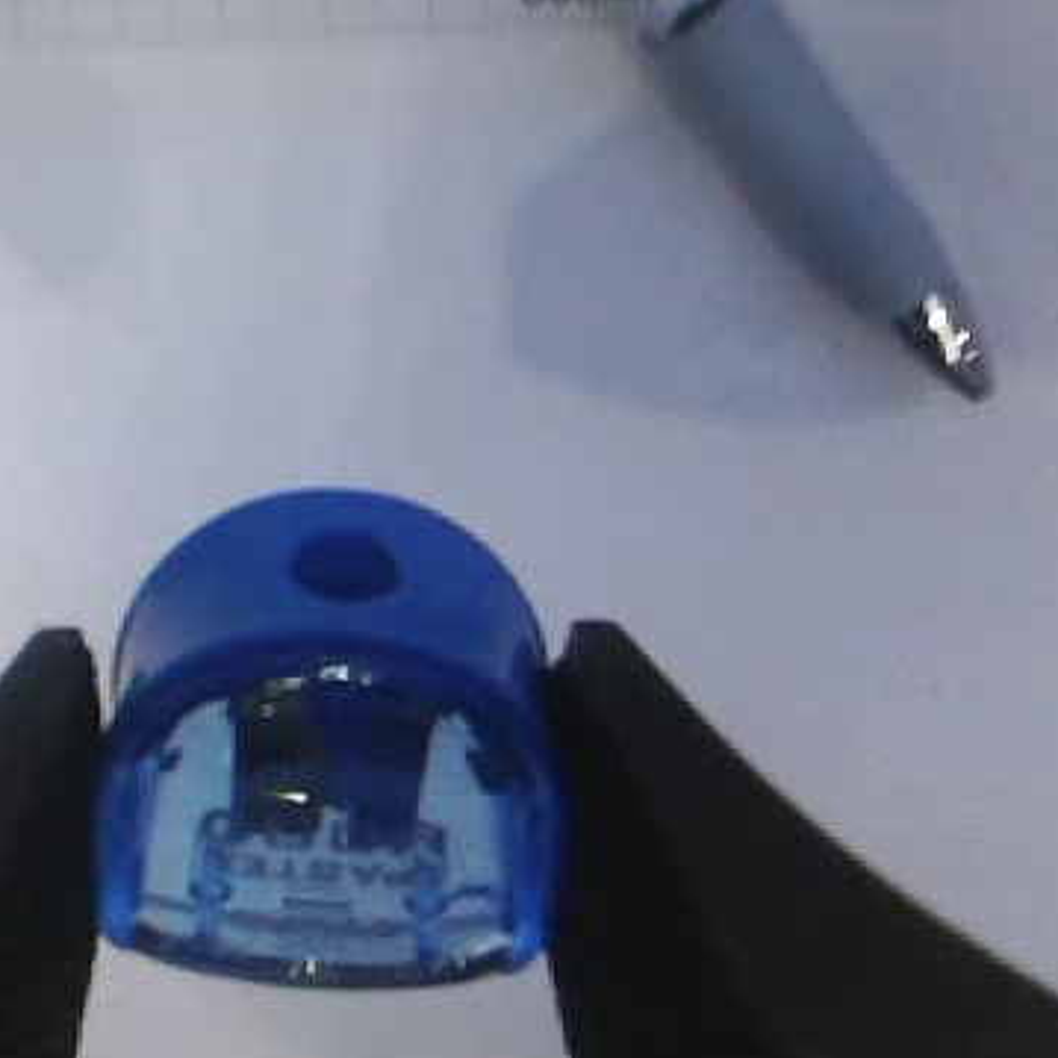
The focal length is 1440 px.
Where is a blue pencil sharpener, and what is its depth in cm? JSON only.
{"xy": [331, 776], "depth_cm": 10.5}
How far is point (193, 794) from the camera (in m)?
0.107
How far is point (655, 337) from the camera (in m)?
0.164
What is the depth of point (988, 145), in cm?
15.2
